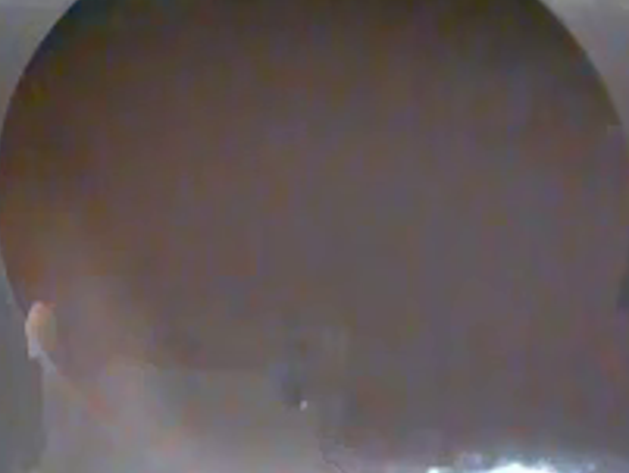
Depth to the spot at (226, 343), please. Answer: 84 millimetres
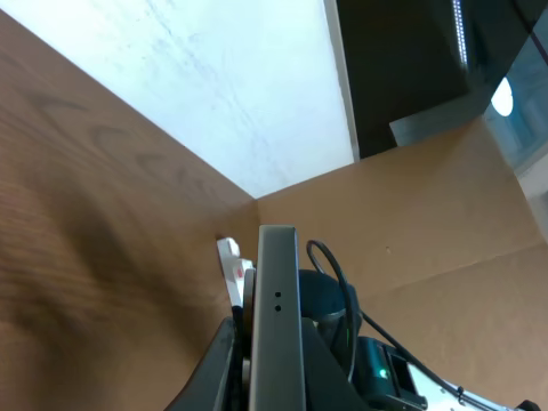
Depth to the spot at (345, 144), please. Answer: 1073 millimetres
